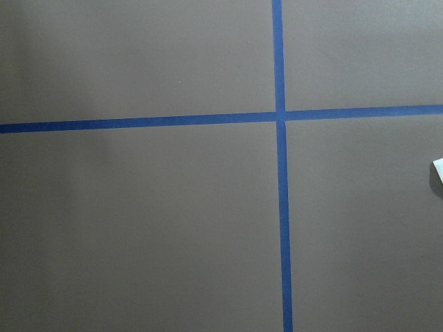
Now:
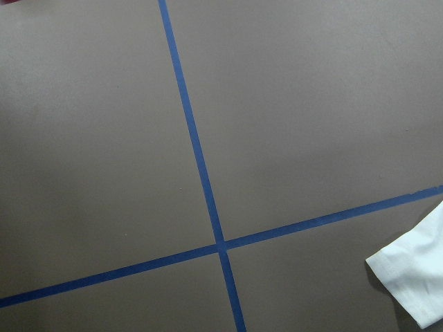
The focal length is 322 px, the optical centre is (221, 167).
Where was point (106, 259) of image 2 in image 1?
[155, 104]
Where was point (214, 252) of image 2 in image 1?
[272, 120]
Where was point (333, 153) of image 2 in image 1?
[433, 38]
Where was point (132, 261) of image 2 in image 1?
[182, 112]
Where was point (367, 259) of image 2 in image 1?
[435, 161]
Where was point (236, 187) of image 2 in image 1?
[311, 53]
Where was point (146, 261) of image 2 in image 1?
[197, 114]
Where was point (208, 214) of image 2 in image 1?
[273, 77]
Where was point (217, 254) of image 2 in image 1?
[274, 122]
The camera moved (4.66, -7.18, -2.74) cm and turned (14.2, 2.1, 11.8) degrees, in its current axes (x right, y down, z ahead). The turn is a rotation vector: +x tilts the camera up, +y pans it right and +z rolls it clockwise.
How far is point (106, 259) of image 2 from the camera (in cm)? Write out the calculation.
Same point in image 1: (155, 104)
Lens distortion: small
Without the rotation = (155, 104) rotated by (-14.2, -2.1, -11.8) degrees = (140, 200)
Parallax in y = 200 − 259 = -59 px
Pixels from centre = 200 − 167 = 33 px
Depth = (focal length × move down − pixels from centre × move ahead) / parallax = (322 × (-7.18) − 33 × (-2.74)) / (-59) = (-2311.96 − (-90.42)) / (-59) = -2221.54 / (-59) = 37.7 cm
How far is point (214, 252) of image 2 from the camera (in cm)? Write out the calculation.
Same point in image 1: (272, 120)
Lens distortion: small
Without the rotation = (272, 120) rotated by (-14.2, -2.1, -11.8) degrees = (257, 192)
Parallax in y = 192 − 252 = -60 px
Pixels from centre = 192 − 167 = 25 px
Depth = (focal length × move down − pixels from centre × move ahead) / parallax = (322 × (-7.18) − 25 × (-2.74)) / (-60) = (-2311.96 − (-68.5)) / (-60) = -2243.46 / (-60) = 37.4 cm
